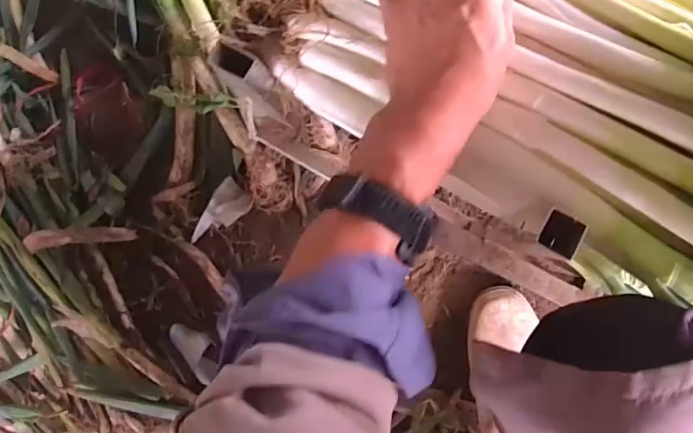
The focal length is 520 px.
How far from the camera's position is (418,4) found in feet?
1.039

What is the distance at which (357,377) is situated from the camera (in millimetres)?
248

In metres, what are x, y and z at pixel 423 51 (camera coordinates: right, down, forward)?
(0.046, -0.103, 0.311)

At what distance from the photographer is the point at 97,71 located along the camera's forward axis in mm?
823

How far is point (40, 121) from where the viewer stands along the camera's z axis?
87.1 centimetres

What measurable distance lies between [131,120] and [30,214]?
238 millimetres

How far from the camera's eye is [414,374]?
0.274 m

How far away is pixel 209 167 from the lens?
78.7cm

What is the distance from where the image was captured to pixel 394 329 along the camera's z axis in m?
0.262

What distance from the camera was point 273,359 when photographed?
23.2 centimetres

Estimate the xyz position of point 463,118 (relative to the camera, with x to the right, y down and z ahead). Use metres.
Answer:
(0.070, -0.060, 0.304)

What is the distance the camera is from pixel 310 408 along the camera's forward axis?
0.740ft

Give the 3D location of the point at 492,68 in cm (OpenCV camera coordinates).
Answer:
(8.9, -9.2, 30.4)

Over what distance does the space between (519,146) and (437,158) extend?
76 millimetres
